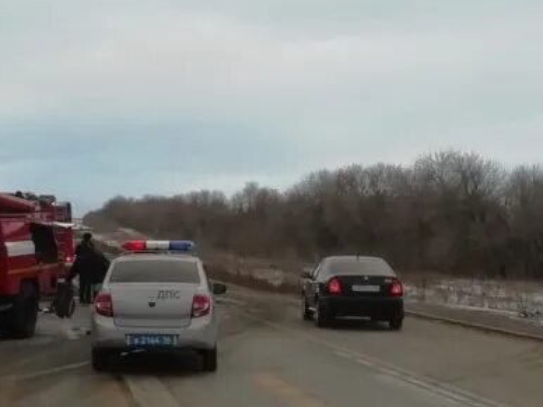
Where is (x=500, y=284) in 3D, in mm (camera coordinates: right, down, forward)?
(11968, 4284, 56982)

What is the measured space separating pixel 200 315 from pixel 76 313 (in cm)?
1328

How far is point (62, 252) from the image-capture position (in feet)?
90.7

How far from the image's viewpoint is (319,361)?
16613 millimetres

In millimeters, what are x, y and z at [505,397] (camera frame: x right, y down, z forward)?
(2807, 2347, 13039)

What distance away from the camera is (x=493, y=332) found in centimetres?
2251

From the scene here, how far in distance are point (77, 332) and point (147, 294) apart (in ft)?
25.4

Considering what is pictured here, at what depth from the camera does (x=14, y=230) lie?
2095 centimetres

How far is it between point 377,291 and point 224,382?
9641 mm

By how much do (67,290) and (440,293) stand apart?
1956 centimetres

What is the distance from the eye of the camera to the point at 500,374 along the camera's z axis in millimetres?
15524

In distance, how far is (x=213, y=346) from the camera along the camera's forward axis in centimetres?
1493

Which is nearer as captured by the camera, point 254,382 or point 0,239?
point 254,382

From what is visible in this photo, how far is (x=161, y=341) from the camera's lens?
14390 millimetres

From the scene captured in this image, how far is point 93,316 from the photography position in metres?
14.7

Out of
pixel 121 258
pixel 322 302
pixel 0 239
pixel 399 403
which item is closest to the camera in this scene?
pixel 399 403

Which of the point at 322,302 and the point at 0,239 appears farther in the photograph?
the point at 322,302

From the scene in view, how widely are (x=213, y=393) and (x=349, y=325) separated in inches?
468

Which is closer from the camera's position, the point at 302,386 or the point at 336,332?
the point at 302,386

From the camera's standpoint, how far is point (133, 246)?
65.9 feet

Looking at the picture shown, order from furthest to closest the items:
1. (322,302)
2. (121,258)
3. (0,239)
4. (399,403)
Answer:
(322,302)
(0,239)
(121,258)
(399,403)

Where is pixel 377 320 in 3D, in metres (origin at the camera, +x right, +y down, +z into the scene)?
(2.43, 2.72, 24.77)

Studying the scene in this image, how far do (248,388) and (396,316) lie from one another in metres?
10.3
